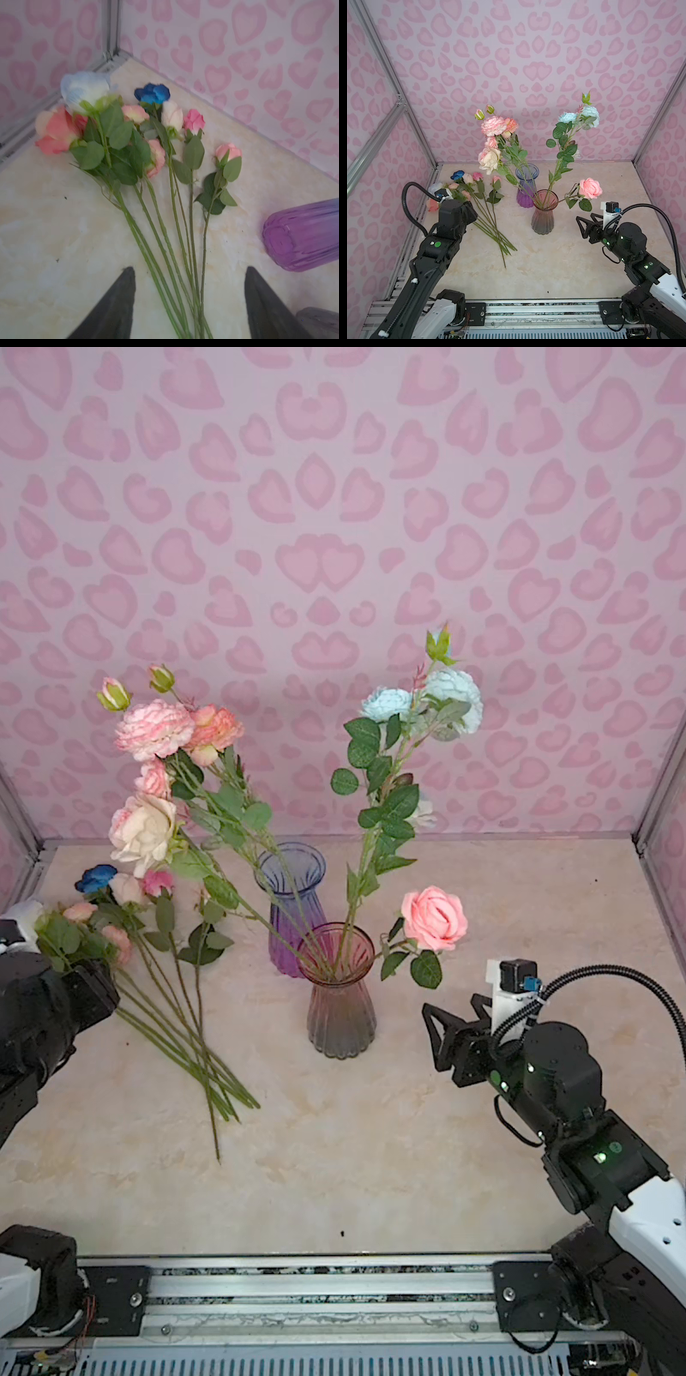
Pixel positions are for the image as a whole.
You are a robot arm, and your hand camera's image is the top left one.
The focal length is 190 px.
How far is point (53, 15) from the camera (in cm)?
34.4
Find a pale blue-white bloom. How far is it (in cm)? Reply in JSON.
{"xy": [84, 88], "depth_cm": 28.4}
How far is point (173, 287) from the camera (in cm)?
27.2
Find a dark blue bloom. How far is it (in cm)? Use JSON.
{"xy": [151, 94], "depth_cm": 39.8}
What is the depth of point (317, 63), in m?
0.42
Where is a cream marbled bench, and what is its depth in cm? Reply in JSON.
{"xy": [12, 249], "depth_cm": 24.5}
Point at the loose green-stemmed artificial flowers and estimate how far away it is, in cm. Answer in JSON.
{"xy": [153, 163], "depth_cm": 33.5}
